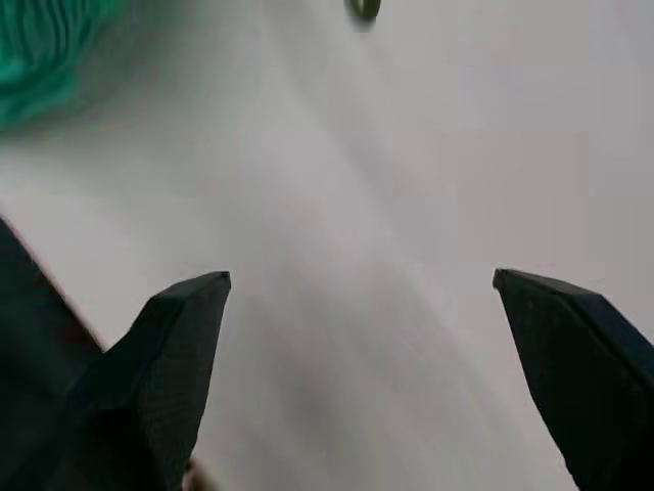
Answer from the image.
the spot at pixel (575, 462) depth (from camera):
7 cm
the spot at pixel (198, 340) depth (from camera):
8 cm
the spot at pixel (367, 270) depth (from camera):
18 cm
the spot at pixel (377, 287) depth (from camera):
18 cm
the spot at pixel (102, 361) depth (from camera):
6 cm
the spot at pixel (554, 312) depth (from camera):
8 cm
